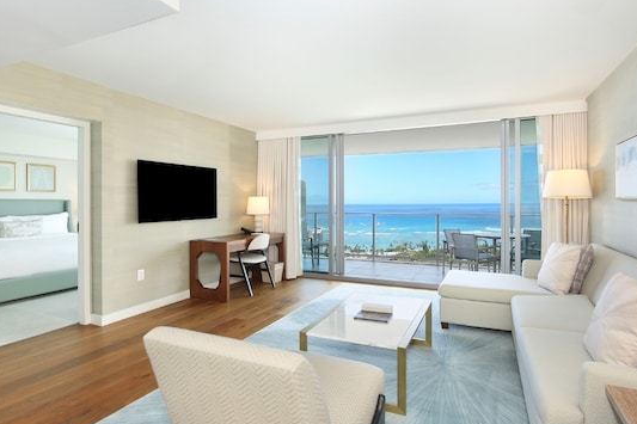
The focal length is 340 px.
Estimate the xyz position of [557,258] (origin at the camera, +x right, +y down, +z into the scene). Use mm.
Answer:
(2075, 403, 2846)

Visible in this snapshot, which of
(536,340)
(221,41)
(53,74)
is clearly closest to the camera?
(536,340)

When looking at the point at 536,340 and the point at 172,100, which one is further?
the point at 172,100

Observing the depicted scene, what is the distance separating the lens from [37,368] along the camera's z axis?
2633 mm

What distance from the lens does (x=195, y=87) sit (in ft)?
11.5

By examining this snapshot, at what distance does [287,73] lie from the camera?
3082 mm

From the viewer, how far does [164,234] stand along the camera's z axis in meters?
4.19

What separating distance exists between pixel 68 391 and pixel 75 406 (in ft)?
0.78

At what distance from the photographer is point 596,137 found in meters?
3.35

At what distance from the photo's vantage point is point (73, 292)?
15.4 feet

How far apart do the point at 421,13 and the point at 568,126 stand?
2.84 m

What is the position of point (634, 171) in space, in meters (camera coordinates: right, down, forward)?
(2.38, -0.31, 2.44)

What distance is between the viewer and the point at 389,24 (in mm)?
2187

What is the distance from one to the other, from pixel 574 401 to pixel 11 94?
13.5 ft

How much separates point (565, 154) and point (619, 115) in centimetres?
107

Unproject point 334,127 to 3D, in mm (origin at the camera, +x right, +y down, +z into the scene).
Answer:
(242, -1257, 5048)

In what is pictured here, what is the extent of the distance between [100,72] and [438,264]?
18.8 ft

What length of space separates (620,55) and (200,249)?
4648 millimetres

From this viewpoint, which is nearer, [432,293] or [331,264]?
[432,293]

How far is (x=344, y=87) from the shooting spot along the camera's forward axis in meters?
3.43

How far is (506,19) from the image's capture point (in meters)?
2.08

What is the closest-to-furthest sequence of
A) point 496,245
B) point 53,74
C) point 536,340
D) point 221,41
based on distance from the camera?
point 536,340 < point 221,41 < point 53,74 < point 496,245

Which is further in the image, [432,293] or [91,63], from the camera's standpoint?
[432,293]
